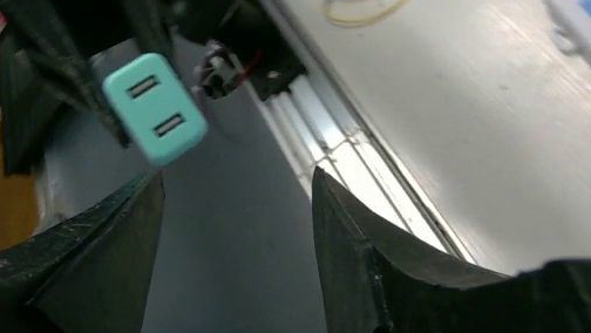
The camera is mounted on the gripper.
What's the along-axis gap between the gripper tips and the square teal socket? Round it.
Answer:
0.03 m
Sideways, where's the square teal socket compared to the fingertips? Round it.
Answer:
0.03 m to the left
